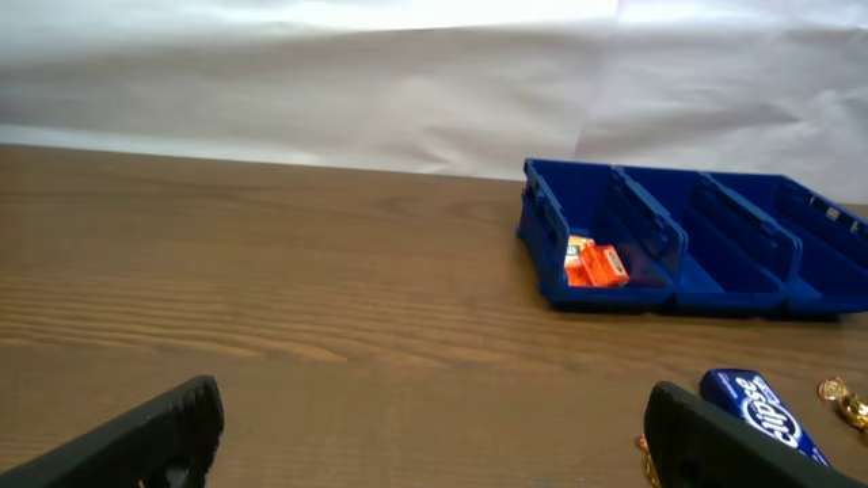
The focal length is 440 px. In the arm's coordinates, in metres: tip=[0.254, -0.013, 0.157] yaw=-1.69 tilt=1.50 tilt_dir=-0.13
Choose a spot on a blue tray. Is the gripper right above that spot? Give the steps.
Blue tray: at (734, 243)
Spot straight below the gripper: below the image
Gap right in the image ~ 0.290 m
Gap up in the image ~ 0.316 m
Image right, in the arm's axes = (cos(yaw), sin(yaw)) = (cos(-1.69), sin(-1.69)) = (-0.119, -0.993)
Image up, in the arm's axes = (-sin(yaw), cos(yaw)) = (0.993, -0.119)
Move = gap right * image right + gap up * image up = 0.290 * (-0.119, -0.993) + 0.316 * (0.993, -0.119) = (0.279, -0.326) m
New position = tip + move = (0.254, -0.013) + (0.279, -0.326) = (0.533, -0.339) m
Distance to move = sqrt(0.279**2 + (-0.326)**2) = 0.429 m
Lined up (within 0.02 m)? 0.429 >= 0.02, so no
